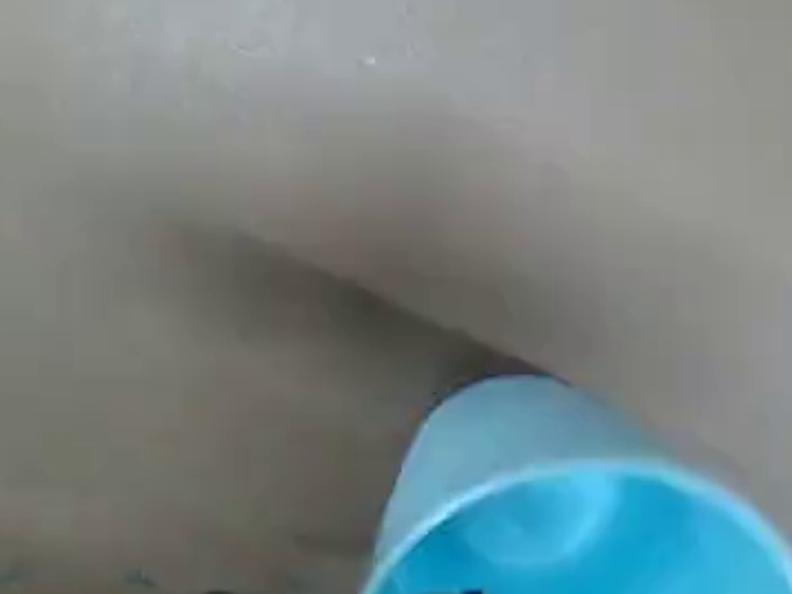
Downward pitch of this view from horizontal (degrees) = 80
